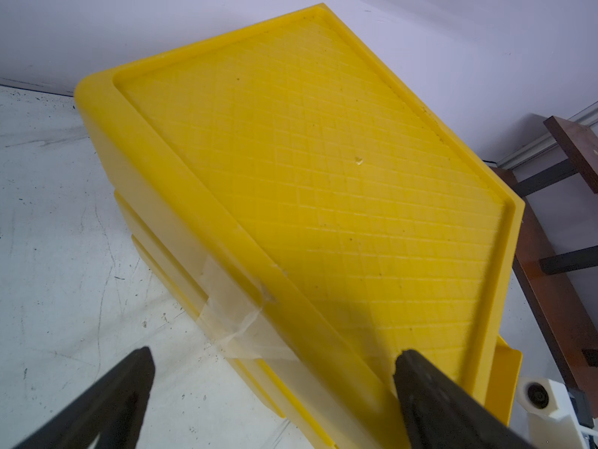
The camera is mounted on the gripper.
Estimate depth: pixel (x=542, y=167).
approx. 25.5 in
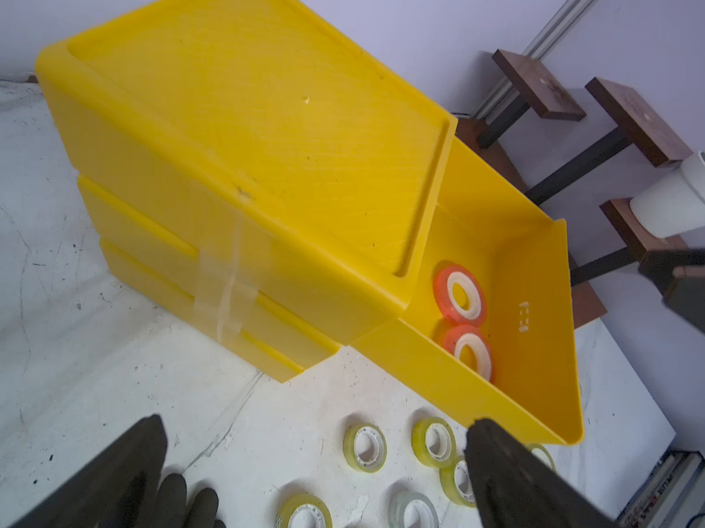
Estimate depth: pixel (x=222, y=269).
approx. 7.4 in
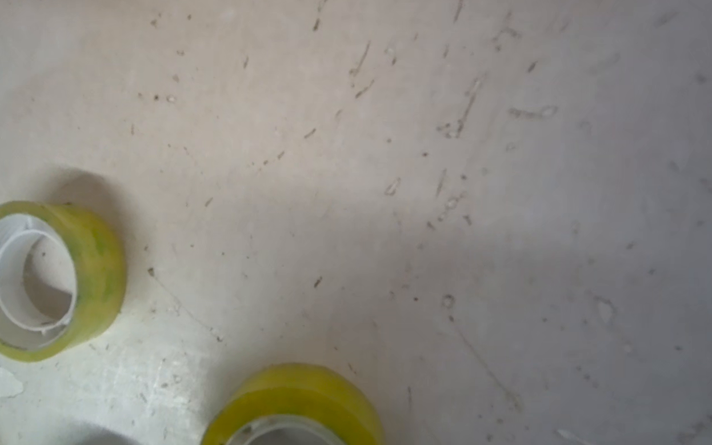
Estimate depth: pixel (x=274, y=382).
approx. 3.8 in
